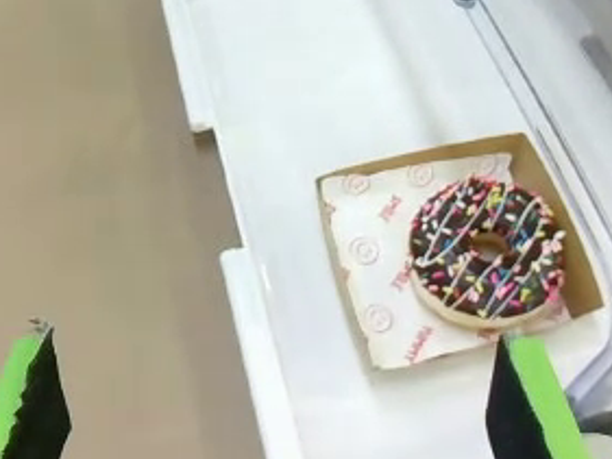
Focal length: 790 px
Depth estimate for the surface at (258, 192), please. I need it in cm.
51.7 cm
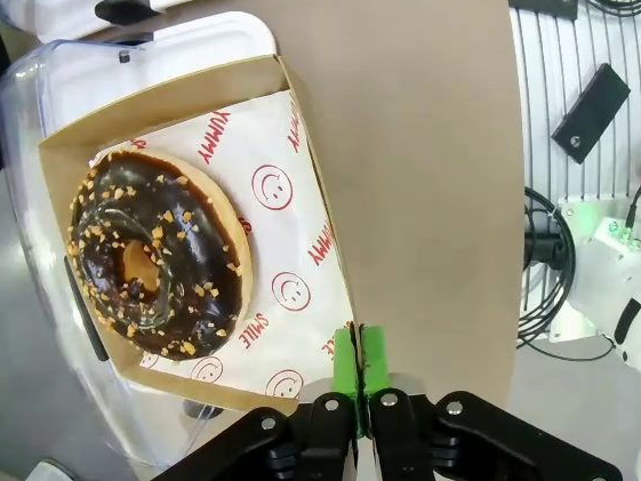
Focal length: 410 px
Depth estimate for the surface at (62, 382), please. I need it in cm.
183.2 cm
